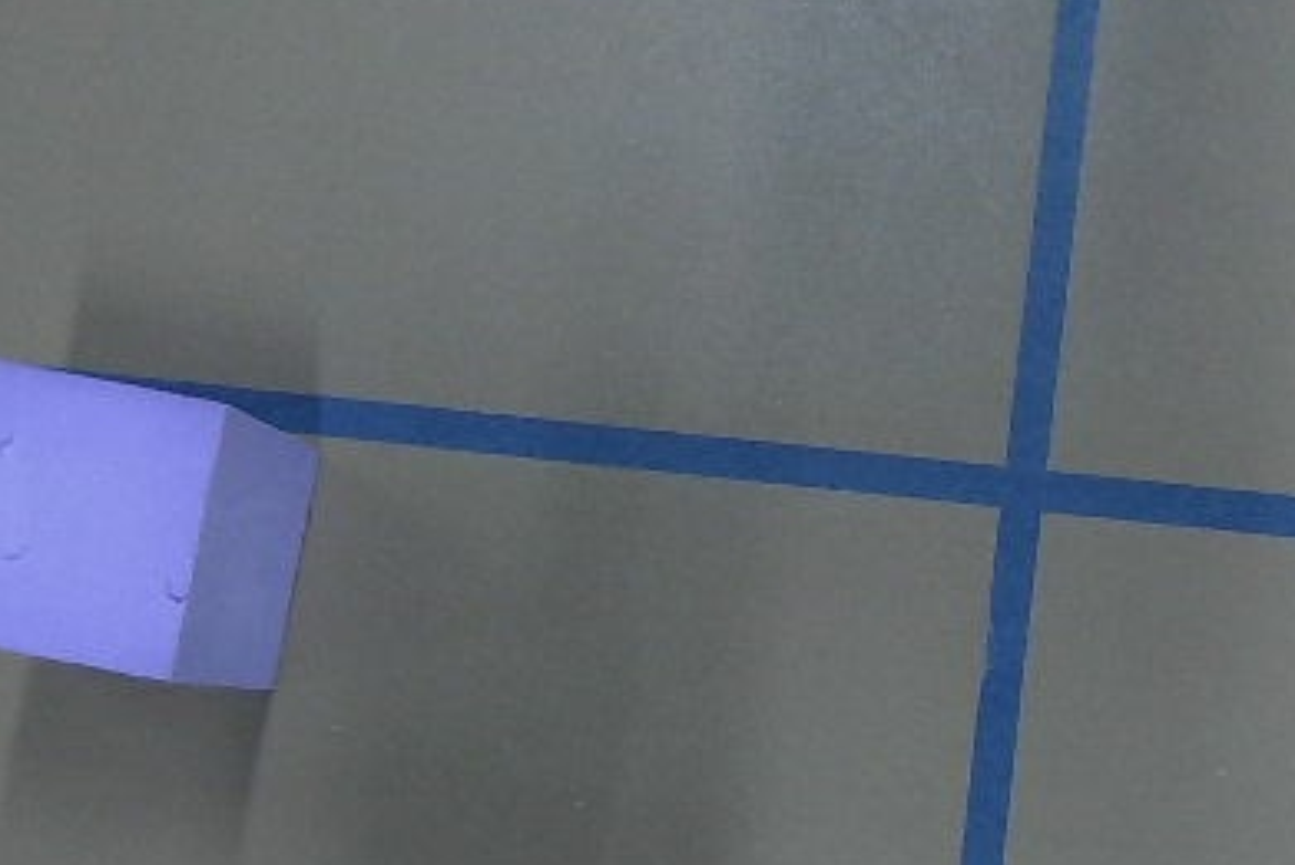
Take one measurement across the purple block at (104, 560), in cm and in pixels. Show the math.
True span ≈ 6.0 cm
Opposite edges: (84, 665), (138, 389)
Apparent span = √((138 - 84)² + (665 - 389)²) = 281 px
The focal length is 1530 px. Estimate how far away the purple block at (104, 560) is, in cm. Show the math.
Depth = focal length · true span / apparent span = 1530 · 6.0 / 281 = 32.7 cm
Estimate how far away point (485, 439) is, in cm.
38.2
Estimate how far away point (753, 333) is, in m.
0.38
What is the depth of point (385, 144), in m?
0.39
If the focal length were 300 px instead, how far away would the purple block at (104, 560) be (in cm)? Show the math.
Depth = focal length · true span / apparent span = 300 · 6.0 / 281 = 6.4 cm
